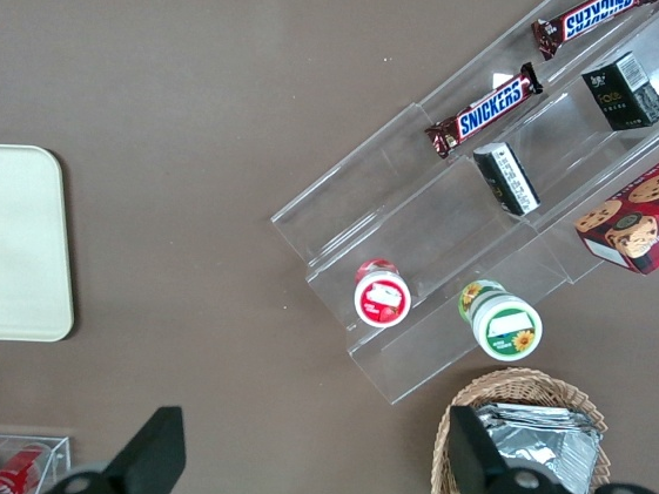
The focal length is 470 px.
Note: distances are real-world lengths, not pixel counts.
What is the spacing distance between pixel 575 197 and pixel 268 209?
1.141ft

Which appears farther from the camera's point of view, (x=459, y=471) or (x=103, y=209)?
(x=103, y=209)

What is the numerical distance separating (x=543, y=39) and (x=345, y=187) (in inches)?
10.83

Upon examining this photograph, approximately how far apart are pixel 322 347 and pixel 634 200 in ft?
1.307

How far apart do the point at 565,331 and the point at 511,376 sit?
0.097 meters

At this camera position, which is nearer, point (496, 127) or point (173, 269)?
point (496, 127)

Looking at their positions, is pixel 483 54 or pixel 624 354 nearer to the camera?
pixel 483 54

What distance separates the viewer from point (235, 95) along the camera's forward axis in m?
0.563

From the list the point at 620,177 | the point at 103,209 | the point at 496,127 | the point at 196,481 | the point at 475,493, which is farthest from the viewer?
the point at 196,481

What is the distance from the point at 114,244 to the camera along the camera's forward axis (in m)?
0.605

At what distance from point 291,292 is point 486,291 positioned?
27.1cm

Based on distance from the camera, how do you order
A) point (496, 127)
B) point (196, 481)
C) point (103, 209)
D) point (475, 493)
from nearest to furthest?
point (475, 493)
point (496, 127)
point (103, 209)
point (196, 481)

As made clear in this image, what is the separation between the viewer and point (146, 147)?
58.0 cm

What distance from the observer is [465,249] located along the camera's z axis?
1.931 ft

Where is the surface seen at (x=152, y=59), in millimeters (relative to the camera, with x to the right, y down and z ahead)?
(-207, -220, 559)

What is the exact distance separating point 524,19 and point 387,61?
0.163 metres

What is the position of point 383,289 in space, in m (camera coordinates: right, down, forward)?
(0.047, 0.037, 0.407)

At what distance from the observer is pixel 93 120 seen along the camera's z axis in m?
0.575

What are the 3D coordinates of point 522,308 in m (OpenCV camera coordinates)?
(0.152, 0.048, 0.363)

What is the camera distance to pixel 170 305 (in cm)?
61.7

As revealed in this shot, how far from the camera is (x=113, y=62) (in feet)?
1.842

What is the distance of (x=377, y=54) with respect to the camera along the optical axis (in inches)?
21.60

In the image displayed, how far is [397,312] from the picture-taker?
0.413 meters
